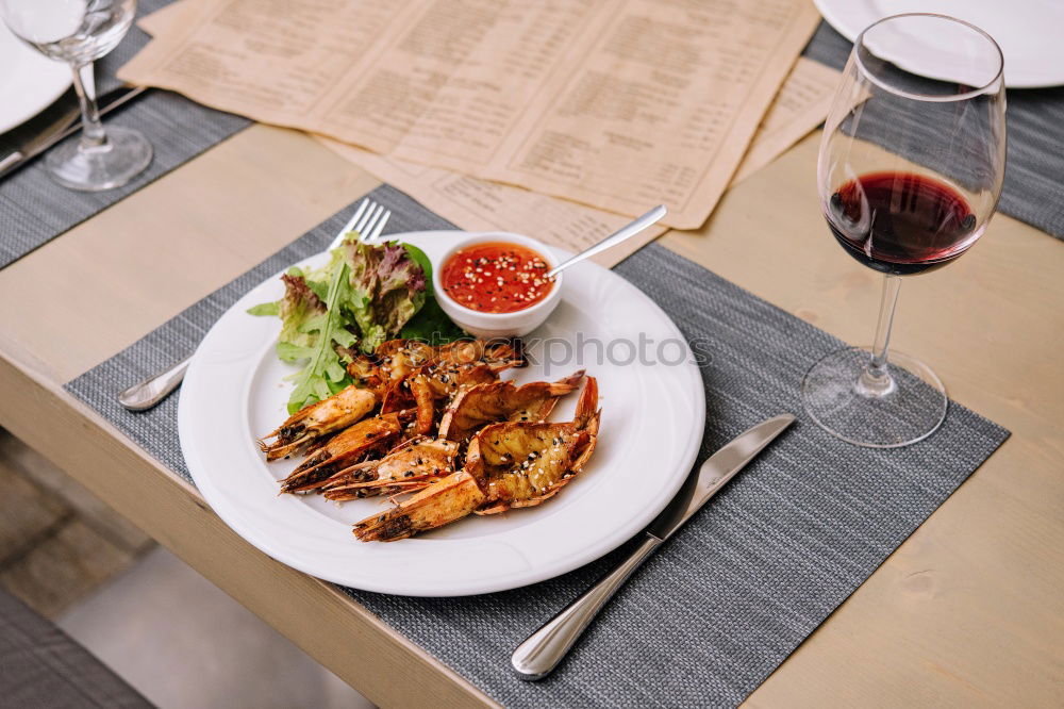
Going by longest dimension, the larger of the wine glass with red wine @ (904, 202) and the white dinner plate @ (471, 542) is the white dinner plate.
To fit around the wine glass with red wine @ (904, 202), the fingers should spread 86 mm.
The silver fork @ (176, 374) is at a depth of 858 mm.
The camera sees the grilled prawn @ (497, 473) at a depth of 769 mm.
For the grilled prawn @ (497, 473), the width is 41 mm.
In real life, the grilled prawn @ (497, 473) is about 134 mm long.
